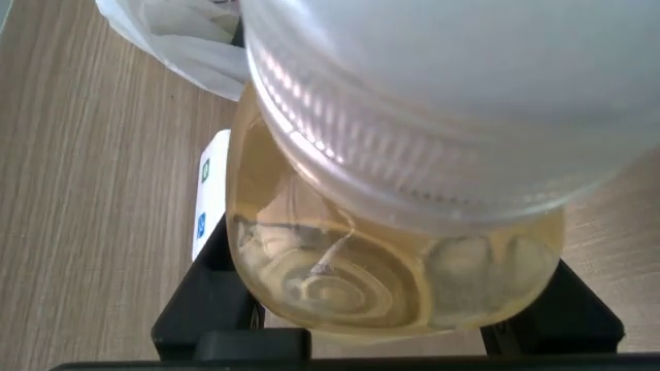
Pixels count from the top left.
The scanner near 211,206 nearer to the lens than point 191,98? yes
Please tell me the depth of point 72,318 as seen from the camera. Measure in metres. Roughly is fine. 0.21m
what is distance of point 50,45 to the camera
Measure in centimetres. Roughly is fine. 27cm
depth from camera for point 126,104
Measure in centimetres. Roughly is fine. 28cm
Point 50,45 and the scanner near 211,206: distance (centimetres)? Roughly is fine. 19cm
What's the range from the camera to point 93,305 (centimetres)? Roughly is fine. 22cm
